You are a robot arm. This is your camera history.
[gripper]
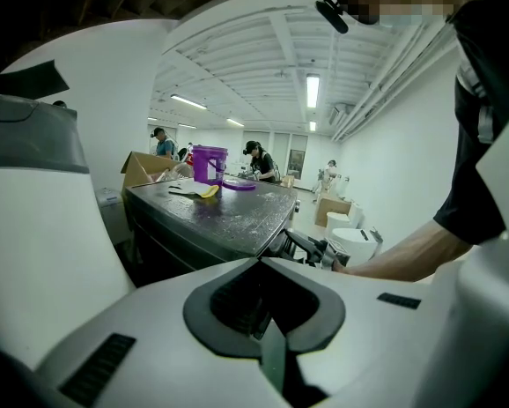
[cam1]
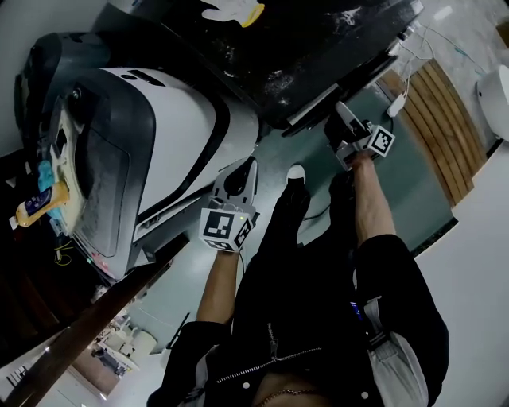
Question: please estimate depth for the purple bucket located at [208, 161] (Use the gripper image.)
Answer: 52.1 cm

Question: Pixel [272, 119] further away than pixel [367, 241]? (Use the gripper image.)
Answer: Yep

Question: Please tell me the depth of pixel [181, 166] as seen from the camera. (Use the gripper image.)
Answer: 85.5 cm

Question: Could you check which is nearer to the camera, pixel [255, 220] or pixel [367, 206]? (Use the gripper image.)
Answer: Pixel [255, 220]

